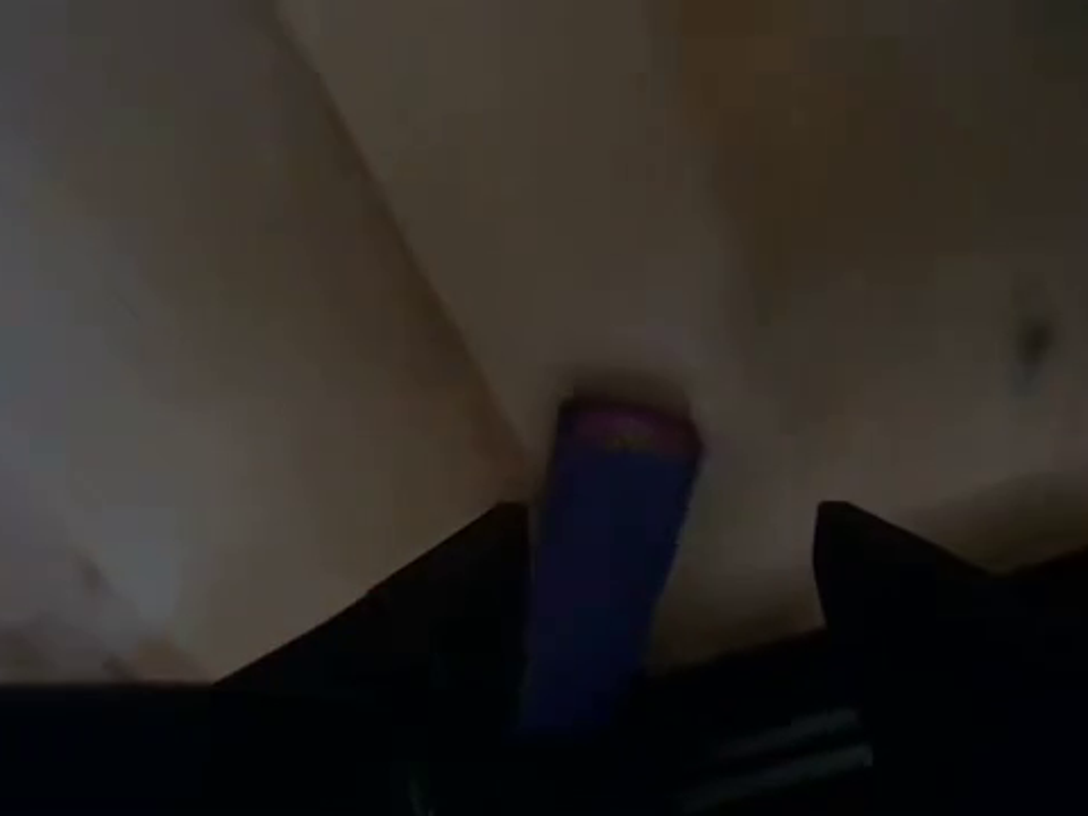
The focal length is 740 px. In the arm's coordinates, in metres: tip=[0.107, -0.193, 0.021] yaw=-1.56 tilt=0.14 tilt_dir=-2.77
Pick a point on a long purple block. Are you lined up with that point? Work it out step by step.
Long purple block: pixel (615, 545)
Spot straight below the gripper: (664, 450)
Offset right in the picture: about -0.009 m
Offset up in the picture: about -0.020 m
Picture right, in the arm's axes = (cos(yaw), sin(yaw)) = (cos(-1.56), sin(-1.56)) = (0.011, -1.000)
Picture up, in the arm's axes = (-sin(yaw), cos(yaw)) = (1.000, 0.011)
Move = offset right * picture right + offset up * picture up = -0.009 * (0.011, -1.000) + (-0.020) * (1.000, 0.011) = (-0.020, 0.009) m
New position = tip + move = (0.107, -0.193) + (-0.020, 0.009) = (0.087, -0.184) m
Distance to move = sqrt((-0.020)^2 + 0.009^2) = 0.022 m
Lined up (within 0.02 m)? 0.022 >= 0.02, so no
